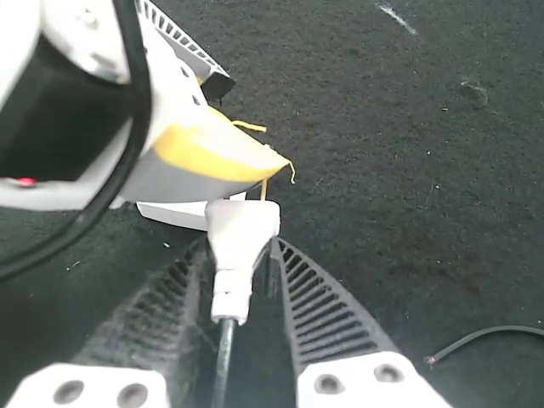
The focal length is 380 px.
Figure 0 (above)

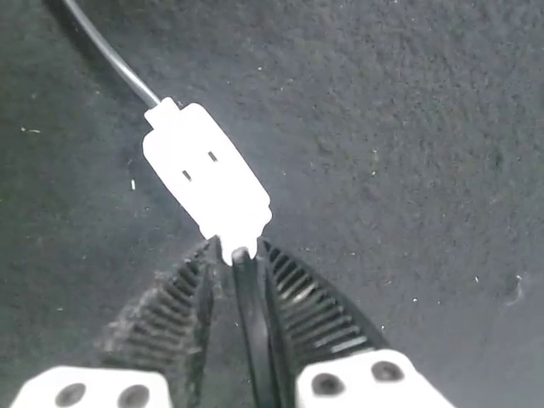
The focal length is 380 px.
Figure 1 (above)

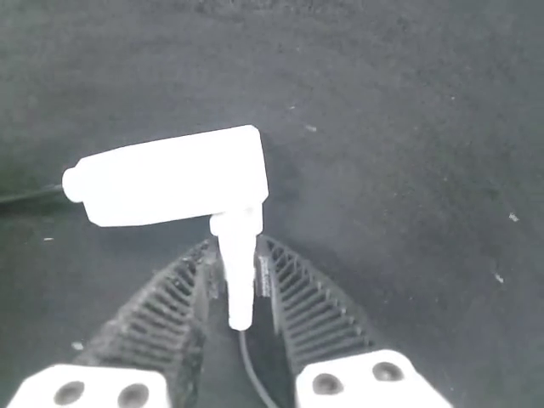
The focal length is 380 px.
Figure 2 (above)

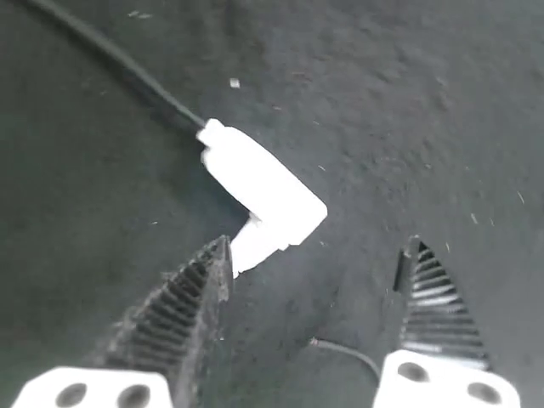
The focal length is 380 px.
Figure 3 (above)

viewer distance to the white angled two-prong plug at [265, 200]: 0.149 m
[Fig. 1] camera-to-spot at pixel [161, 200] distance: 0.162 m
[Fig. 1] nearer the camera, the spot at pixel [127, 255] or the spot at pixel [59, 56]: The spot at pixel [59, 56]
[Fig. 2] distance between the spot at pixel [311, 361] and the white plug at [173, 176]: 0.059 m
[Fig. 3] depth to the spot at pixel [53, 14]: 0.129 m
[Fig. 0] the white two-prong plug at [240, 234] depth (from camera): 0.120 m
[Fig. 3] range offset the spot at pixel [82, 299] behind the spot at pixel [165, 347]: 0.070 m
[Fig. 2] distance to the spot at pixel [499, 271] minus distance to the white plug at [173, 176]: 0.035 m
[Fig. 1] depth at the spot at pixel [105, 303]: 0.172 m
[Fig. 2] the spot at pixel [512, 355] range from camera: 0.149 m
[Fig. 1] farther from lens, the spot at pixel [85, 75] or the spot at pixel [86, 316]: The spot at pixel [86, 316]
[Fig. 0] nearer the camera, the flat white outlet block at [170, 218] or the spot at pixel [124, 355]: The spot at pixel [124, 355]
